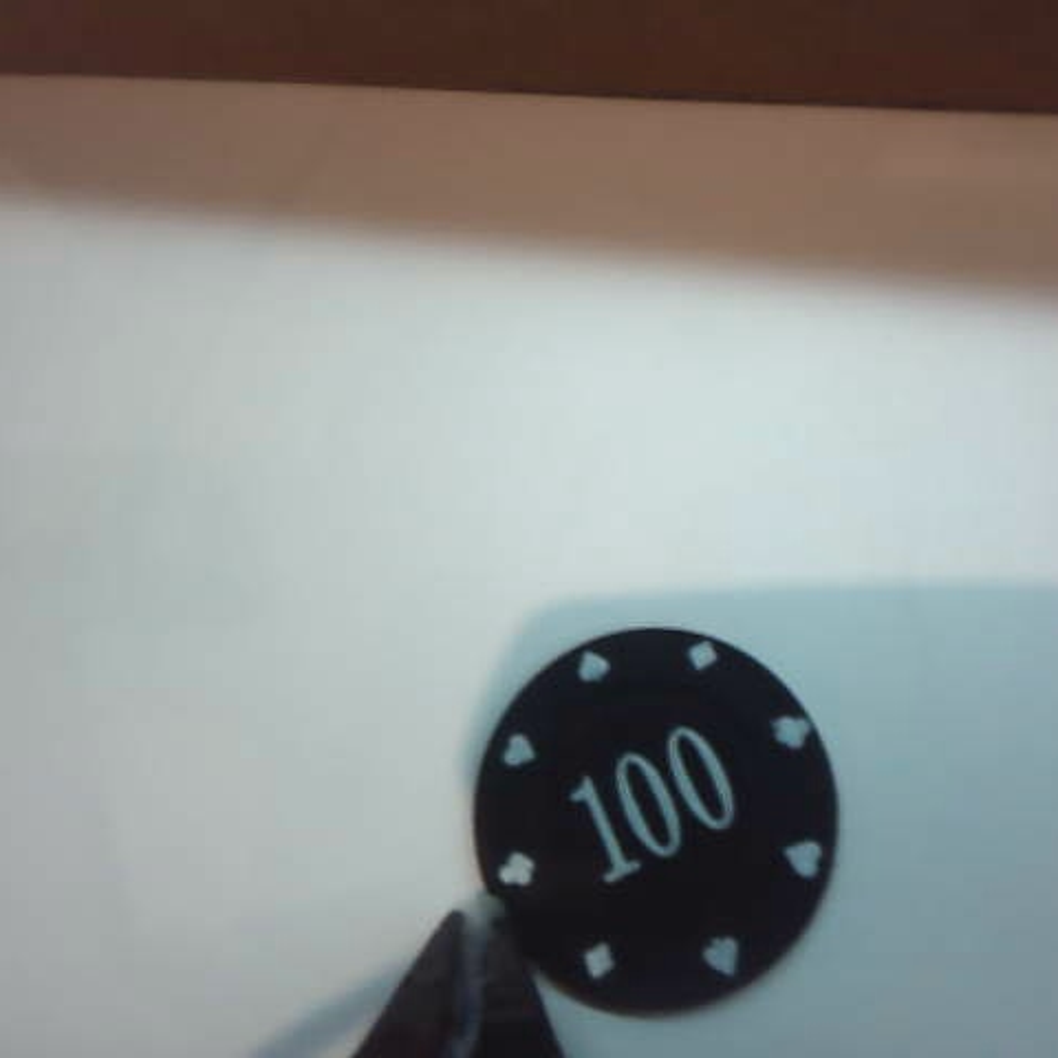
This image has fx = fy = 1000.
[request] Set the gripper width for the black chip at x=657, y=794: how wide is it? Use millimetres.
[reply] 37mm
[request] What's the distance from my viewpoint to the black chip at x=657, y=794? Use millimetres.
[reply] 102mm
